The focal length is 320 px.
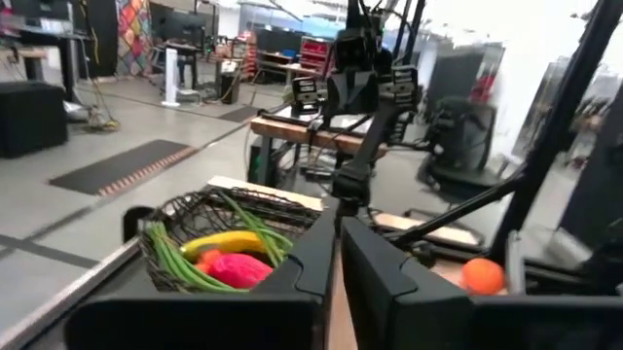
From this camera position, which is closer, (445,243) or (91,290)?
(91,290)

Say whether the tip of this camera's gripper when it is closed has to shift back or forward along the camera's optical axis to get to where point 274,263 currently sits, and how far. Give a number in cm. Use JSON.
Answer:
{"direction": "forward", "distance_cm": 45.5}

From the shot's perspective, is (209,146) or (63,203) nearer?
(63,203)

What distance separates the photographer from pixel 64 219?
2013mm

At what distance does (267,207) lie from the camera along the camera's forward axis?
803mm

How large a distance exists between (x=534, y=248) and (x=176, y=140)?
3807 mm

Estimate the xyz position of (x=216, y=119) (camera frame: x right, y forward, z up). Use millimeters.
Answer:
(-1502, 4874, 904)

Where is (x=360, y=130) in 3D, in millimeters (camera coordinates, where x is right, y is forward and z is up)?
(282, 1891, 280)

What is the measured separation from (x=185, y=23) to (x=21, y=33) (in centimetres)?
242.4

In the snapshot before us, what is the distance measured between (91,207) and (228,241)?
2.133 meters

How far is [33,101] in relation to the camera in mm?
2740

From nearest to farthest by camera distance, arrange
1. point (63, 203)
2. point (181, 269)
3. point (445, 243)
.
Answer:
point (181, 269) < point (445, 243) < point (63, 203)

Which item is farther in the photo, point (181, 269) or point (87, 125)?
point (87, 125)

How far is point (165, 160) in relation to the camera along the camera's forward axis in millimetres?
3122

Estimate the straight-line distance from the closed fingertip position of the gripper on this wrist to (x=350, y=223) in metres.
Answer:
0.012

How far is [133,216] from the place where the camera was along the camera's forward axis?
63.9 cm

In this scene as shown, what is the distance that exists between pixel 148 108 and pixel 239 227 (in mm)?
4946

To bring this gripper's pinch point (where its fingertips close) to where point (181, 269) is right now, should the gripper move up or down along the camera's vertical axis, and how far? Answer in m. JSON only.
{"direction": "down", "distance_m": 0.114}

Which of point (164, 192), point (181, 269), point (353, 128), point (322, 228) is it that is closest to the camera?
point (322, 228)

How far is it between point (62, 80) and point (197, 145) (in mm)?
1749

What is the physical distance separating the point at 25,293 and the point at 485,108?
3.090m

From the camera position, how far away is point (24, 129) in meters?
2.709

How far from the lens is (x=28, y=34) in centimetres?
320.7

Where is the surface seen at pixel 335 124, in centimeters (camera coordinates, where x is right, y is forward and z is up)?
(13.1, 189.8, 31.6)

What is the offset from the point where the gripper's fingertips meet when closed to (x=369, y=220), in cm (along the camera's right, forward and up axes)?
(12.9, 67.4, -8.7)

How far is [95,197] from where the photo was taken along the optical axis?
2305 millimetres

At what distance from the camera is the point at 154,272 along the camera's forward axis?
44.3cm
